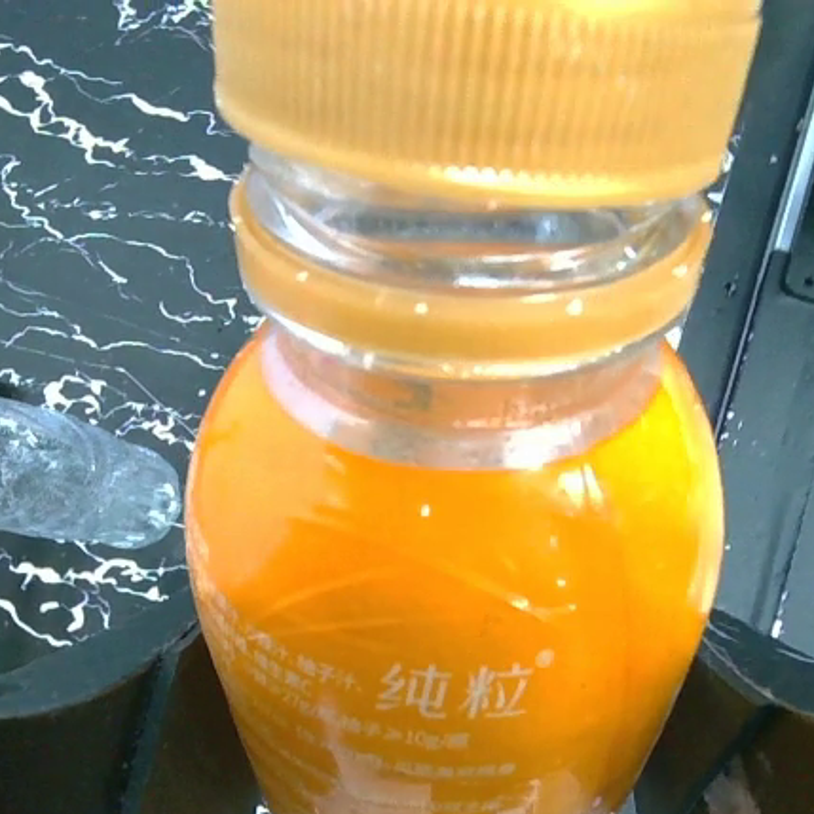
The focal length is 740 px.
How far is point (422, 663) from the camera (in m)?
0.070
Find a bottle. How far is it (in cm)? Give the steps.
Position in the image: (10, 465)
Opposite edges: (4, 531), (29, 406)
Size in pixels = √((29 - 4)² + (531 - 406)²) = 127 px
True size ≈ 5.9 cm
Distance = focal length × true size / size in pixels = 740 × 5.9 / 127 = 34.4 cm
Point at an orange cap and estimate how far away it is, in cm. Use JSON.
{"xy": [575, 103], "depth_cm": 5.0}
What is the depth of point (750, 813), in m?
0.078
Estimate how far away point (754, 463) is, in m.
0.468
